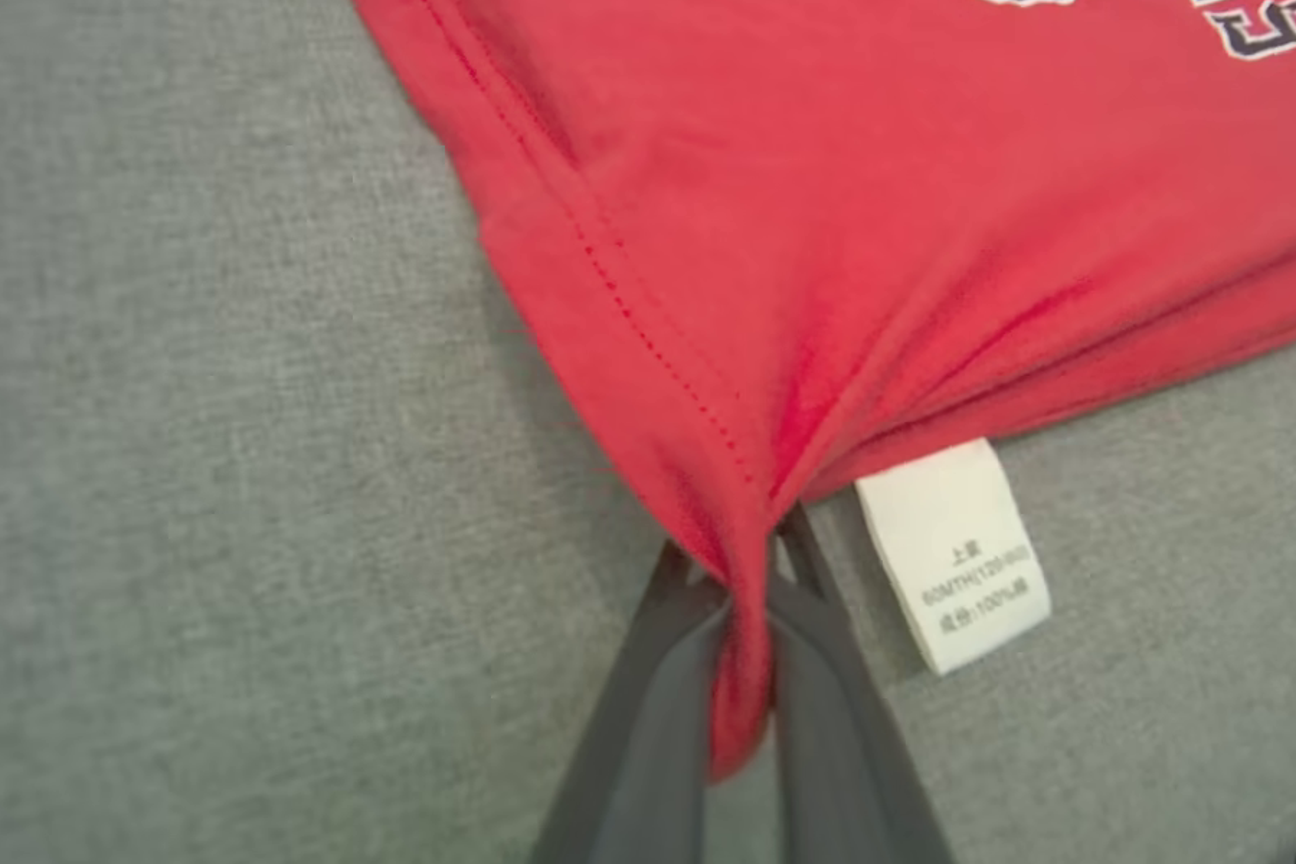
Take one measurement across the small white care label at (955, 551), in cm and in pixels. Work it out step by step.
Real size ~ 3.2 cm
Opposite edges: (920, 459), (993, 648)
Size in the image = sqrt((993 - 920)**2 + (648 - 459)**2) = 203 px
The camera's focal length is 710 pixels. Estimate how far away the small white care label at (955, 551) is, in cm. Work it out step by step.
Depth = focal length * real size / size in the image = 710 * 3.2 / 203 = 11.2 cm
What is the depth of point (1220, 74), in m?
0.169
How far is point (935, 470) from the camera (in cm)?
12.0
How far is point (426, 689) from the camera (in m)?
0.092
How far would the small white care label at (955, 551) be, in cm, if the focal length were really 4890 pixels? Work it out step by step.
Depth = focal length * real size / size in the image = 4890 * 3.2 / 203 = 77.1 cm
